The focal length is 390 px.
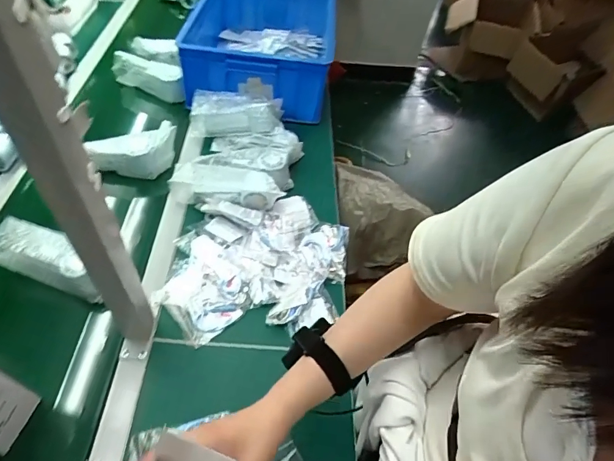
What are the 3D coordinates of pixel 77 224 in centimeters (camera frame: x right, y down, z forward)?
(-22.5, -0.6, 36.7)

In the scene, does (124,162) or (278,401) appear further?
(124,162)

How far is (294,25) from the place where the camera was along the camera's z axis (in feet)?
3.998

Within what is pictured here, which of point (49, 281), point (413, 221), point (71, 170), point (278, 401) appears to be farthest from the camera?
point (413, 221)

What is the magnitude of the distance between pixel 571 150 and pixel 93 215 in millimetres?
375

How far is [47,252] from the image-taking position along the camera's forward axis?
58.0 cm

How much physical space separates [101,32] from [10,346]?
1.217 meters

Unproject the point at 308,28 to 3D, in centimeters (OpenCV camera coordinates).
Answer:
(0.3, -64.5, 125.7)

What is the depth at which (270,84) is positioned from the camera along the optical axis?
2.843ft

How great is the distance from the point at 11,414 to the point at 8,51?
425mm

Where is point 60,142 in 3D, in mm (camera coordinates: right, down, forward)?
(-201, -72, 303)

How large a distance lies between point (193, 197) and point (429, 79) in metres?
2.196

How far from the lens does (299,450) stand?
52.2 centimetres

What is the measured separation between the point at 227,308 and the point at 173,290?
0.093m

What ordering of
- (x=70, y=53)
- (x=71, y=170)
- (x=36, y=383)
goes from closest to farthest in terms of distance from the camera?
(x=71, y=170) → (x=36, y=383) → (x=70, y=53)

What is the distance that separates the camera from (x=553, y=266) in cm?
21.0

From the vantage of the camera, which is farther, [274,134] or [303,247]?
[274,134]

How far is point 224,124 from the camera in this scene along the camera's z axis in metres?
0.829

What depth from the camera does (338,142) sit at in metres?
2.010

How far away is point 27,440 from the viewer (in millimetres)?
661

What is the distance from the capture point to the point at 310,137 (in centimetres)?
100.7

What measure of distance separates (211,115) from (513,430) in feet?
2.506

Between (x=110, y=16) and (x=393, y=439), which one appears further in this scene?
(x=110, y=16)
